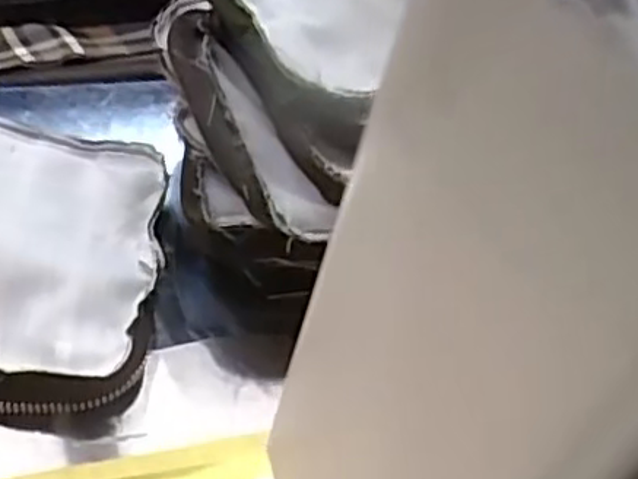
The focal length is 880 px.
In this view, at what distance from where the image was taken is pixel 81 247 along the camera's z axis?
324 mm

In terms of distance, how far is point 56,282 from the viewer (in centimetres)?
30.6

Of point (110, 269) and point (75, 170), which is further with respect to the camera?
point (75, 170)

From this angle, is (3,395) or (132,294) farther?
(132,294)

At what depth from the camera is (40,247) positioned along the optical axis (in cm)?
32.0

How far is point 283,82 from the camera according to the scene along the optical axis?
0.311 m

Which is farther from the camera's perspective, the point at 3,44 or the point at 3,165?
the point at 3,44

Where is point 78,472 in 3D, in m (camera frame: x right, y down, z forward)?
(-0.079, 0.076, 0.279)

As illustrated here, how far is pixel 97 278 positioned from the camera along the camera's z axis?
31.3 cm

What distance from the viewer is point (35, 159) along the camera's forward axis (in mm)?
357

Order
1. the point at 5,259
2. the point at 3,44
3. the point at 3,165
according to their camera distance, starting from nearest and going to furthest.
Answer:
the point at 5,259 → the point at 3,165 → the point at 3,44

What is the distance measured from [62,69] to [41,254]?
162 mm

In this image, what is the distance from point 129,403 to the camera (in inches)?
11.77

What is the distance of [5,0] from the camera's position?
46.1 cm

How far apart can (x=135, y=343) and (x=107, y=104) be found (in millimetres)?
167

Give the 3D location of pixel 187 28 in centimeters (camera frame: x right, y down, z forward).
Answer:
(-5.1, -8.1, 33.7)

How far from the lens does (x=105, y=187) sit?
0.355 metres

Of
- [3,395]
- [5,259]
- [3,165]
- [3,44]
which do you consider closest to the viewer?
[3,395]

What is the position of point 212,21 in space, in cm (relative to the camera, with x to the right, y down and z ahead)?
(-4.2, -8.7, 34.8)

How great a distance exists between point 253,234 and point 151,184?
0.057 metres

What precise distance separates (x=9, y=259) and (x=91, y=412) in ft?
0.216

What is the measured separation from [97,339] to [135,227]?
2.39 inches

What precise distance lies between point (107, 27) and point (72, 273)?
0.221m
